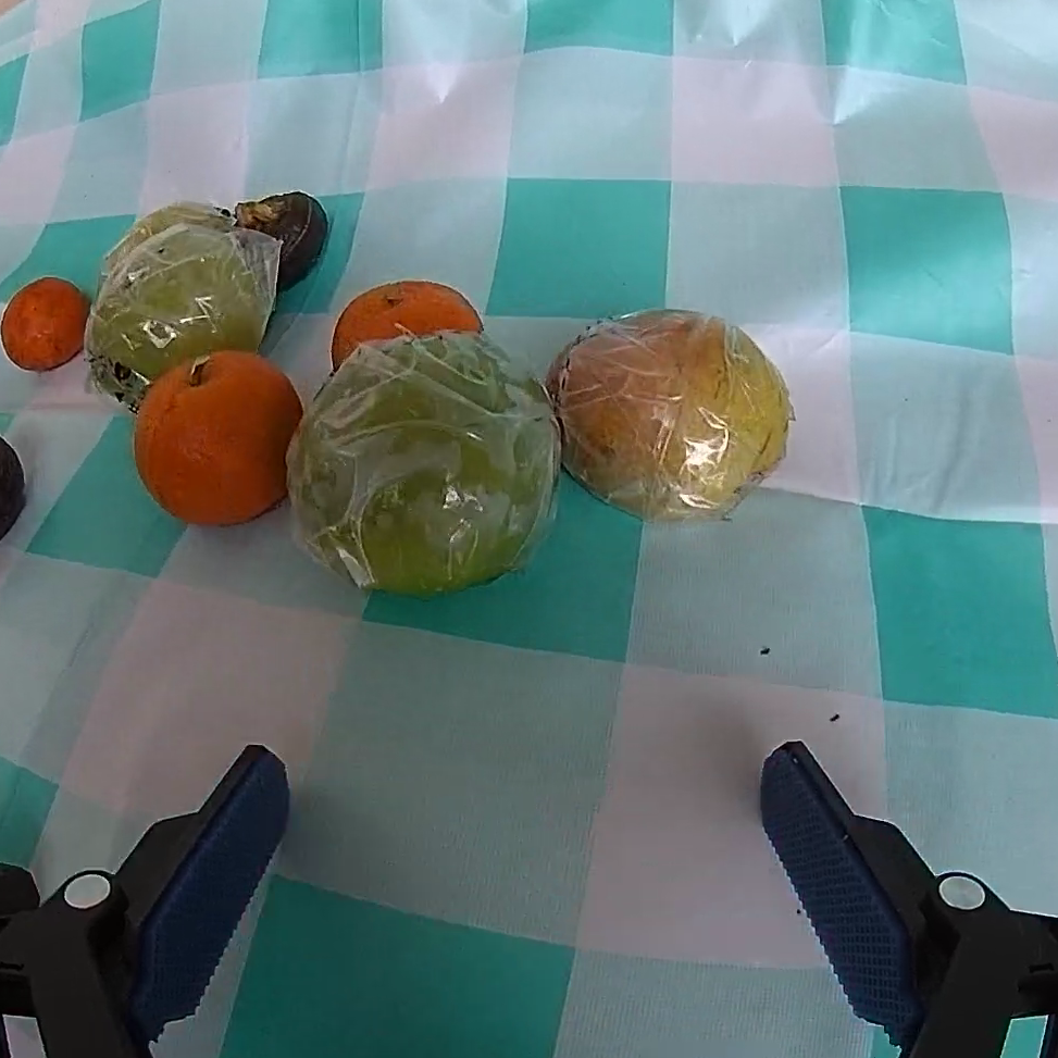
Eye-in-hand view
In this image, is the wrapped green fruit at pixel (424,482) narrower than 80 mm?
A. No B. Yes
B.
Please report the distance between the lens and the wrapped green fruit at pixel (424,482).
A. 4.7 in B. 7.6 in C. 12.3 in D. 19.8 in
A.
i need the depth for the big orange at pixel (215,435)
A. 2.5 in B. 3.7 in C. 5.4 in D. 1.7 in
C.
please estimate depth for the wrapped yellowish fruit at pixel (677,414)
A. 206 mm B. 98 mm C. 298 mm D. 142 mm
D.
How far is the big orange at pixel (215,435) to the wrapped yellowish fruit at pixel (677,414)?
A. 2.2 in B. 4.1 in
B.
